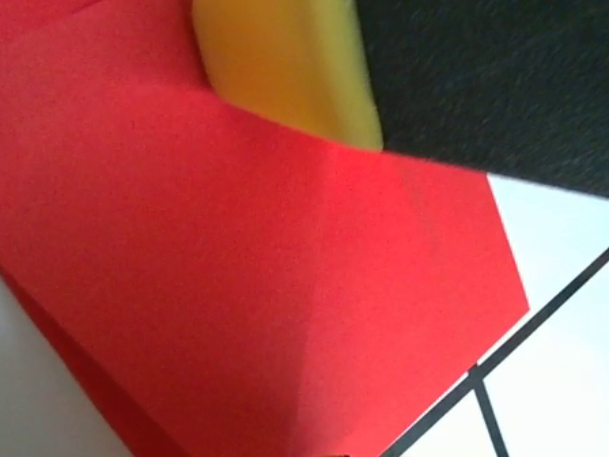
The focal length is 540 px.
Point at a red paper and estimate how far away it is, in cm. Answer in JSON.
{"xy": [261, 293], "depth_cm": 9.8}
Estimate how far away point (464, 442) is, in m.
0.132
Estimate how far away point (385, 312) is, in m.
0.115
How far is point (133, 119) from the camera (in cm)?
8.3
